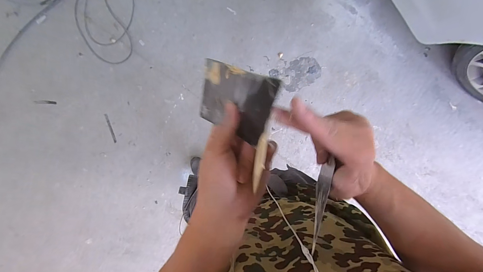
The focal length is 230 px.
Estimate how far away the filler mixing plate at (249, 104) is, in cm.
25.1
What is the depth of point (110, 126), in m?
1.351
